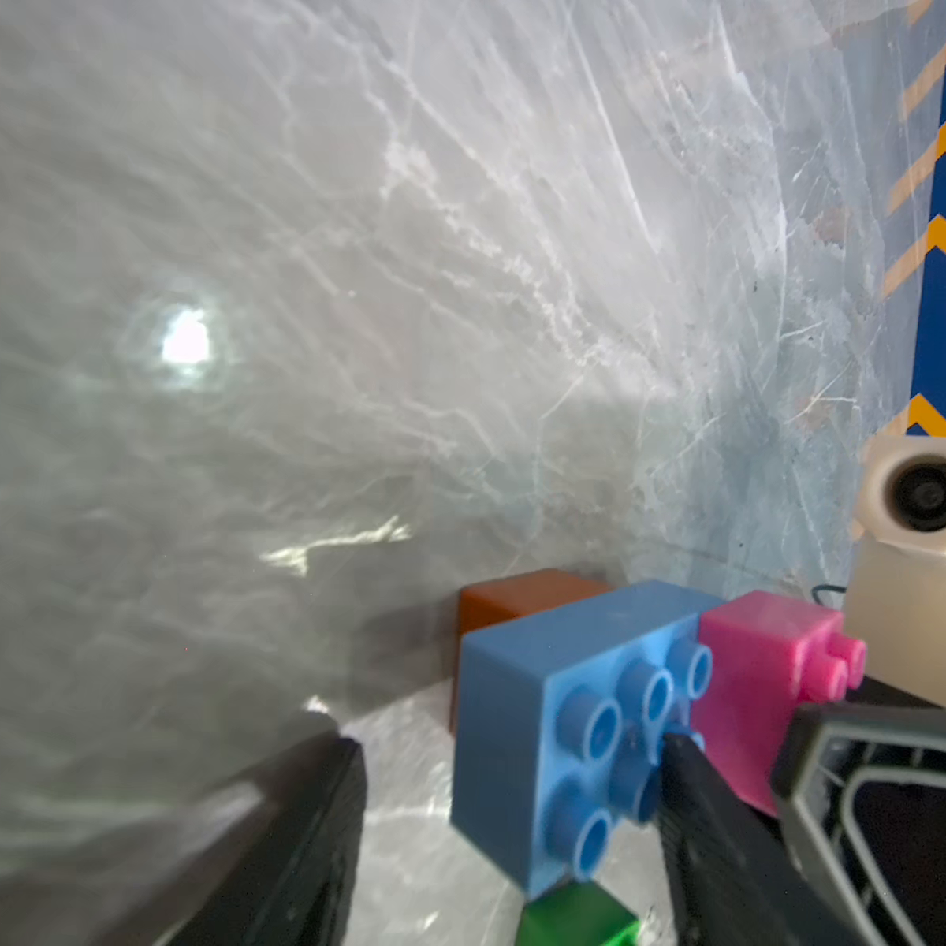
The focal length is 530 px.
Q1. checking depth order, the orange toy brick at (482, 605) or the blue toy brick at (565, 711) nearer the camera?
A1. blue toy brick

